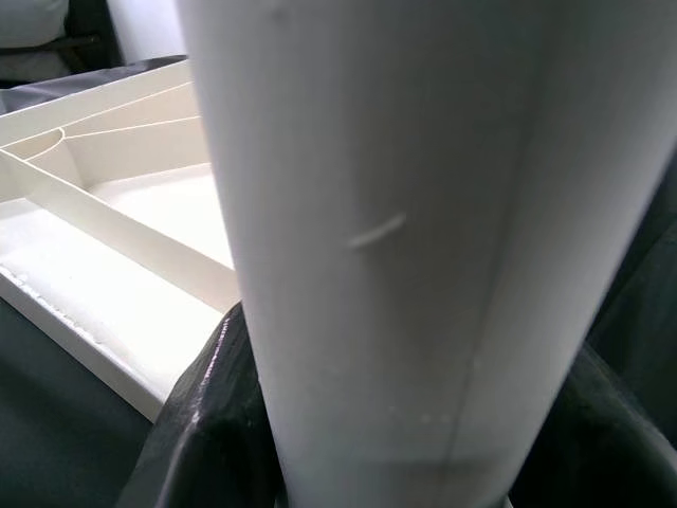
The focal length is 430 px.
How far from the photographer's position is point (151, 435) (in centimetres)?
5.9

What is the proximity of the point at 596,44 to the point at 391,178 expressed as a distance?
0.070 feet

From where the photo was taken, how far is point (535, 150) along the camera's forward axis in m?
0.043

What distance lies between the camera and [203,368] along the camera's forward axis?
63 millimetres

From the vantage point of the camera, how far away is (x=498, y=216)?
4.6 cm

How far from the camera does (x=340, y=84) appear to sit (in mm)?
41

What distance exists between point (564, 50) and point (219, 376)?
5.6cm

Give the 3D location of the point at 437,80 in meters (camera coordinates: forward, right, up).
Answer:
(0.039, 0.009, 0.015)

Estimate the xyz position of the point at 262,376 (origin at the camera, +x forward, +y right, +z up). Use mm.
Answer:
(59, -10, -18)

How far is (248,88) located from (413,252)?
25mm

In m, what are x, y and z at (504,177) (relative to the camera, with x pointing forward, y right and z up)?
(0.044, 0.017, 0.007)

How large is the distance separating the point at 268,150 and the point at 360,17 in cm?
1.8

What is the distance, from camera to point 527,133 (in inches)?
1.64

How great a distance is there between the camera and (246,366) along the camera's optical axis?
0.204ft

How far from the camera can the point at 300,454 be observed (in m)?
0.058

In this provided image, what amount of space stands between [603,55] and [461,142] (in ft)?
0.047

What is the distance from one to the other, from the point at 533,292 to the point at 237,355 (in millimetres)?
42

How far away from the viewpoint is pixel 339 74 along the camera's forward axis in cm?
4.1
